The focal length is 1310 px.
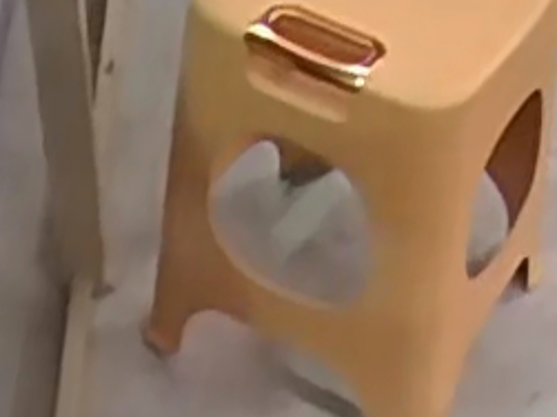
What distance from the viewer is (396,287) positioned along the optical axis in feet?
4.154

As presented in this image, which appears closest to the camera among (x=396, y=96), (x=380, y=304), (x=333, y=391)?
(x=396, y=96)

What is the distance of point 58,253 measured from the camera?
1551 millimetres

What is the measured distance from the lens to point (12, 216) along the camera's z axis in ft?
4.919

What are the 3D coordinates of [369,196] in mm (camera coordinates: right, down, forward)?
(82, -11, 1178)

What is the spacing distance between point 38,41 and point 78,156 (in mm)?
199

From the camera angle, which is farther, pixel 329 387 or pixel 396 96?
pixel 329 387

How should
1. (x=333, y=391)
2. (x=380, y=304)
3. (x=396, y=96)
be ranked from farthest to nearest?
(x=333, y=391), (x=380, y=304), (x=396, y=96)

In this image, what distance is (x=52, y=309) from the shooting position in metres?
1.545

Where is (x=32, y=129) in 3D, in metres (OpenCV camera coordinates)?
(-0.265, -0.085, 1.436)

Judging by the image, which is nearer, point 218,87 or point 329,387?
point 218,87

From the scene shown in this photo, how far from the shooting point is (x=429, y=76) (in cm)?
112.6

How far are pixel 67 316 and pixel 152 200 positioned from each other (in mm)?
174

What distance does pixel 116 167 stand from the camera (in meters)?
1.593

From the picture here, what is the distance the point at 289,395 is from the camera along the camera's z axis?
145.0 centimetres

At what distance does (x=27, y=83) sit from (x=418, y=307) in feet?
1.558

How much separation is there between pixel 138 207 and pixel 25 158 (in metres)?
0.198

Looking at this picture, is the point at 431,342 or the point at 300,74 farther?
the point at 431,342

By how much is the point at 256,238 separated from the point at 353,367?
452 millimetres

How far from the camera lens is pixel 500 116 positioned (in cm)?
119.8

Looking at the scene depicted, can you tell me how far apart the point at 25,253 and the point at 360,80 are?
1.791 ft

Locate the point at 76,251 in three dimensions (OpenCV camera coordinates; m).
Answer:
(-0.238, 0.051, 1.576)

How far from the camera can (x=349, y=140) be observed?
1.123 m
